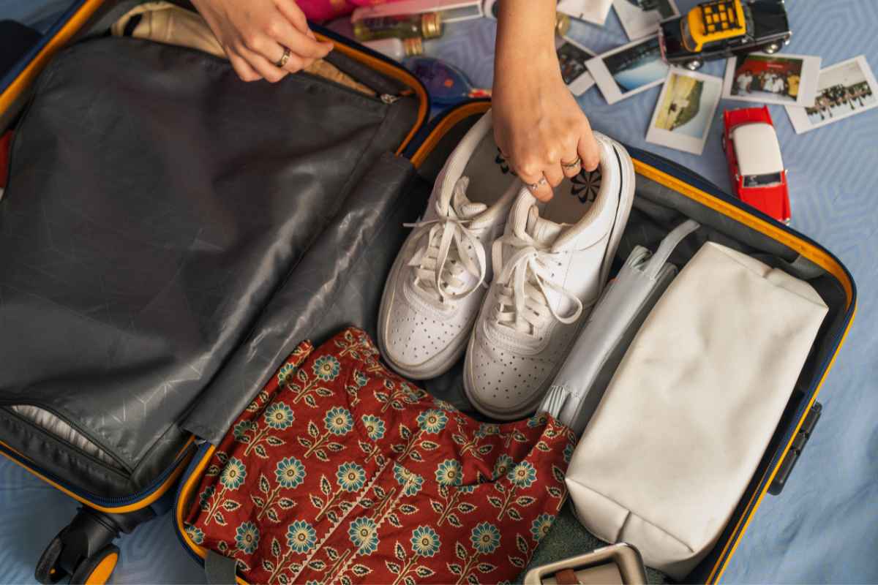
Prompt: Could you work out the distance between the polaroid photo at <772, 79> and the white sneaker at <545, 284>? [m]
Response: roughly 0.376 metres

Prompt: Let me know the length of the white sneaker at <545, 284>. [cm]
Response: roughly 27.4 centimetres

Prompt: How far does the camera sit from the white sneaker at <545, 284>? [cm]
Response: roughly 98.8 centimetres

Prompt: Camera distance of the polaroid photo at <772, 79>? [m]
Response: roughly 1.159 metres

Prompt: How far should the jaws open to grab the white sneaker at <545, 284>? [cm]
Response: roughly 10.1 centimetres

